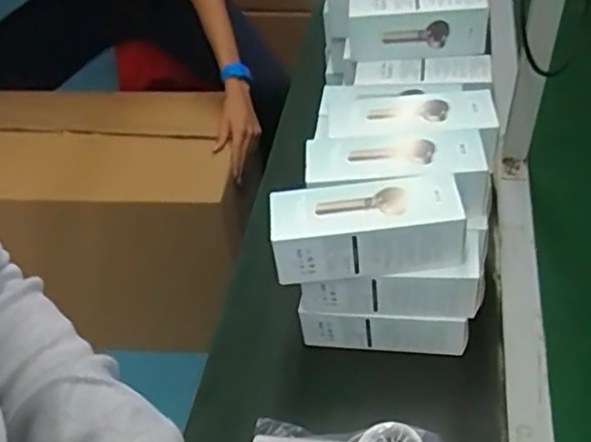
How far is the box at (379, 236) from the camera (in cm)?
56.8
